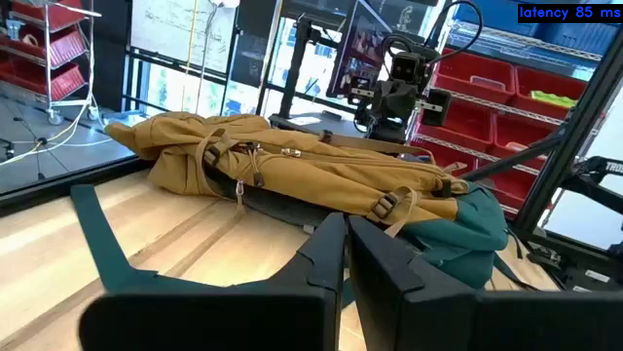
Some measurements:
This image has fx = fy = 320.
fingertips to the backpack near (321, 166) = 33.2 centimetres
